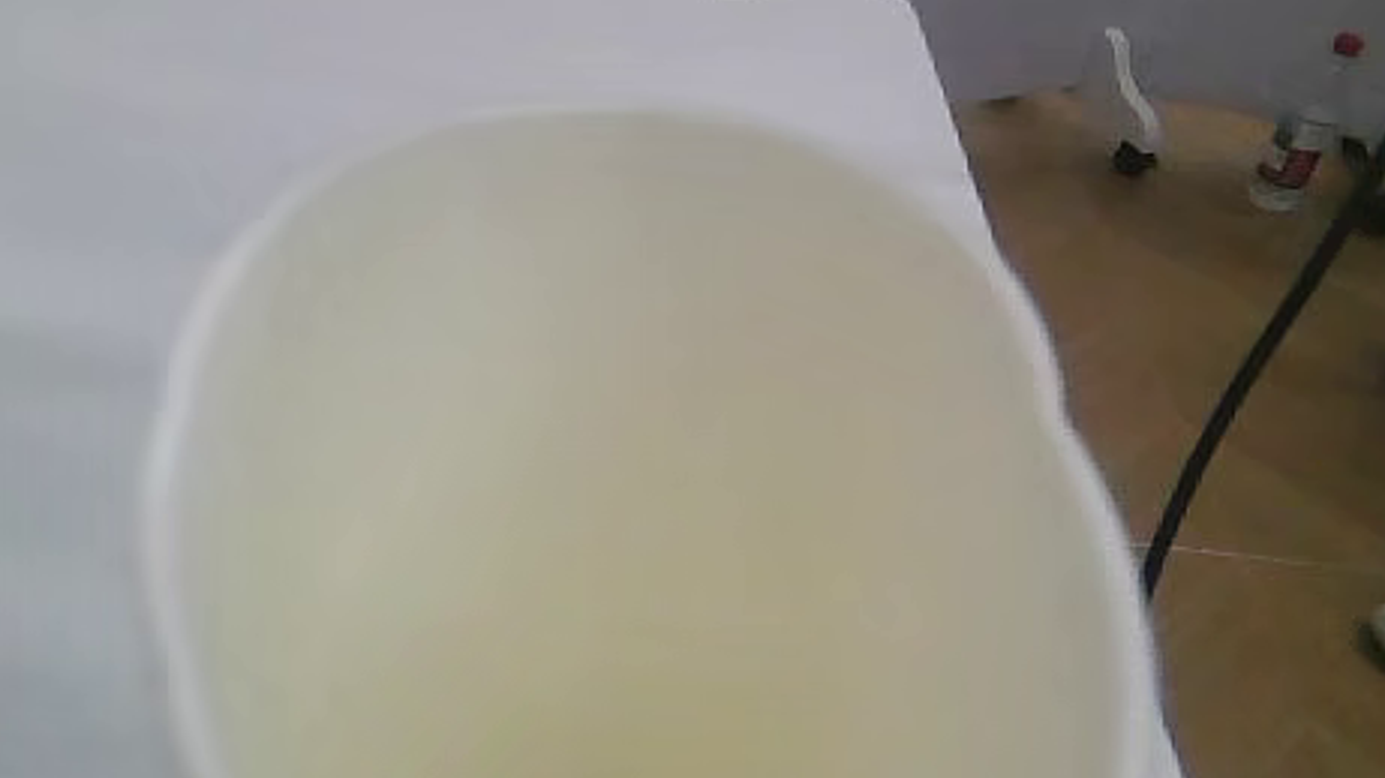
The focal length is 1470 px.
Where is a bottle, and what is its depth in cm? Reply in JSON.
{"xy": [1305, 136], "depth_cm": 189.7}
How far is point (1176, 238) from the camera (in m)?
1.803
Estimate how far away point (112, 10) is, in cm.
42.1
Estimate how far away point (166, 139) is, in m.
0.375
